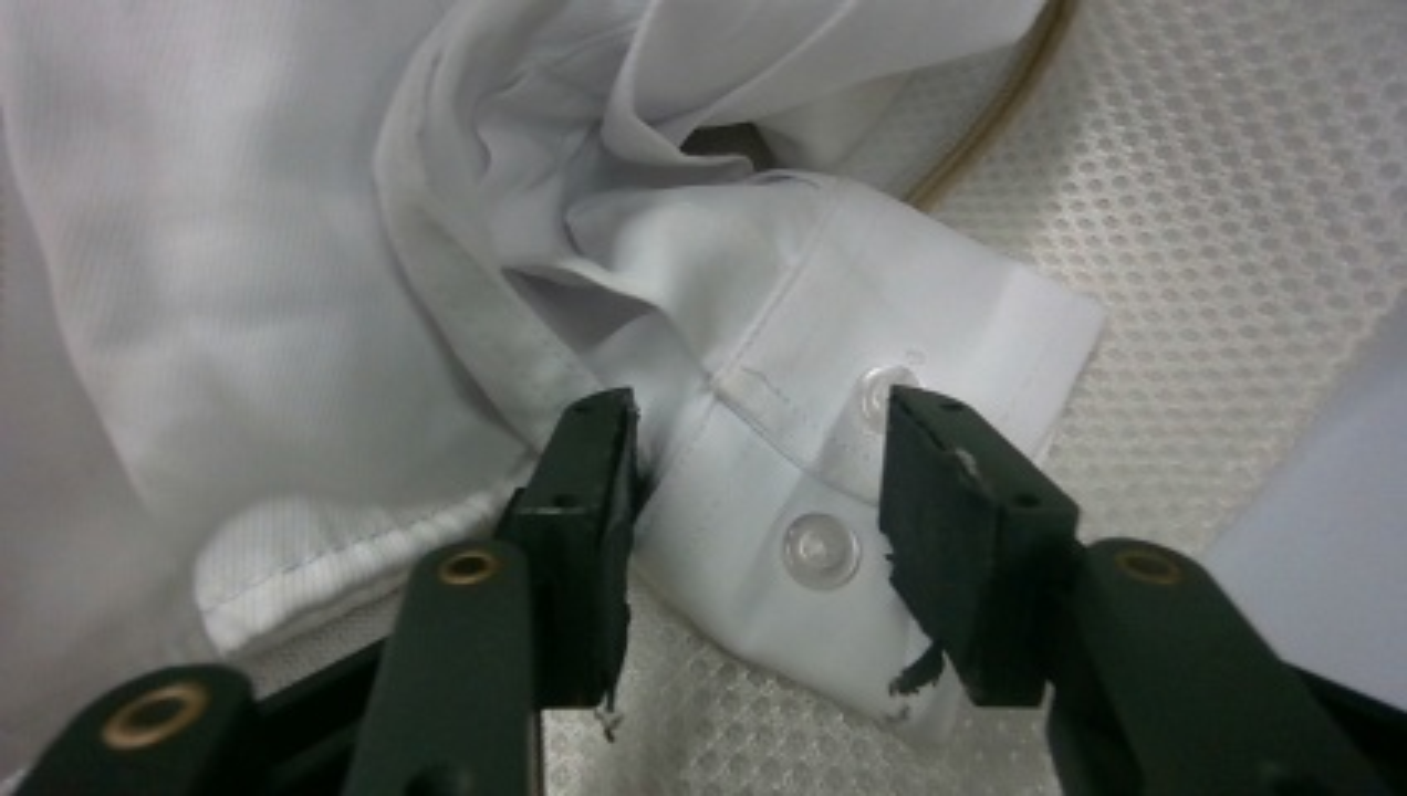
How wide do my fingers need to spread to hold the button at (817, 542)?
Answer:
I'd say 1.0cm.
